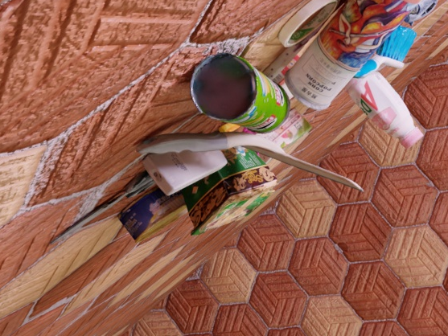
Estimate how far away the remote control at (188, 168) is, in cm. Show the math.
Edges: (142, 161), (226, 161)
True size across the line of sight ≈ 10.9 cm
Apparent size = 226 - 142 = 84 px
Focal length ≈ 740 px
Depth = focal length × true size / apparent size = 740 × 10.9 / 84 = 96.0 cm
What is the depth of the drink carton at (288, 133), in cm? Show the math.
Edges: (302, 115), (274, 144)
True size across the line of sight ≈ 7.6 cm
Apparent size = √((302 - 274)² + (144 - 115)²) = 40 px
Depth = focal length × true size / apparent size = 740 × 7.6 / 40 = 140.6 cm
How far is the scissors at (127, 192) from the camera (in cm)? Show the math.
Edges: (53, 242), (147, 172)
True size across the line of sight ≈ 15.3 cm
Apparent size = √((147 - 53)² + (242 - 172)²) = 117 px
Depth = focal length × true size / apparent size = 740 × 15.3 / 117 = 96.8 cm
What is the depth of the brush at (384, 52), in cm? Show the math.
Edges: (402, 26), (359, 77)
True size across the line of sight ≈ 11.2 cm
Apparent size = √((402 - 359)² + (77 - 26)²) = 67 px
Depth = focal length × true size / apparent size = 740 × 11.2 / 67 = 123.7 cm
